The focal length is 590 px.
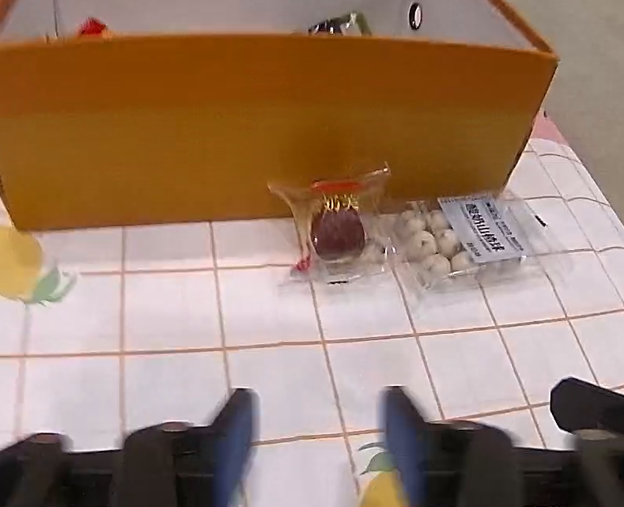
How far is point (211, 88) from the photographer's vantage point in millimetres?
260

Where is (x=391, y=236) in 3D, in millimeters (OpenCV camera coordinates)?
(44, -10, 330)

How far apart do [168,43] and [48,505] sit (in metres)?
0.208

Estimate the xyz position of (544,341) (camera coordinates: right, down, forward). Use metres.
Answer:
(0.127, 0.048, 0.302)

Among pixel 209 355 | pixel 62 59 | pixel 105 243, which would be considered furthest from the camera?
pixel 105 243

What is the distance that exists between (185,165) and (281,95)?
61 mm

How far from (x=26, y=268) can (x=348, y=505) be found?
198mm

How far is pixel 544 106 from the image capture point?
0.499 metres

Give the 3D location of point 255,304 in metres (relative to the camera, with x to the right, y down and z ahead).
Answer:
(-0.028, 0.025, 0.292)

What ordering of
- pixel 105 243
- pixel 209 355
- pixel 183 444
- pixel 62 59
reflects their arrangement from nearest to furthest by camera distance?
pixel 183 444
pixel 62 59
pixel 209 355
pixel 105 243

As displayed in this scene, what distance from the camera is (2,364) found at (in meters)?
0.245

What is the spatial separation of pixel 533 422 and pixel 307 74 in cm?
19.9

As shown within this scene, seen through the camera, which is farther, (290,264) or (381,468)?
(290,264)

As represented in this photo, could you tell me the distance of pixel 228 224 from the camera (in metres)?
0.326

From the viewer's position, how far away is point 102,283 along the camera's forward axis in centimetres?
28.6

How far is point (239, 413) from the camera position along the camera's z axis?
0.408ft

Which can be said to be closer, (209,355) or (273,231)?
(209,355)

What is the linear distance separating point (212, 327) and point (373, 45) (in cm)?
15.3

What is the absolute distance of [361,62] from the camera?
266 millimetres

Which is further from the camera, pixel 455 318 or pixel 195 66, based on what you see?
pixel 455 318

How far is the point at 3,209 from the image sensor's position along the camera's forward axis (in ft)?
1.009

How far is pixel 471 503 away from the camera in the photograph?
76 millimetres

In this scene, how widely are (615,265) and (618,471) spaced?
1.021 ft
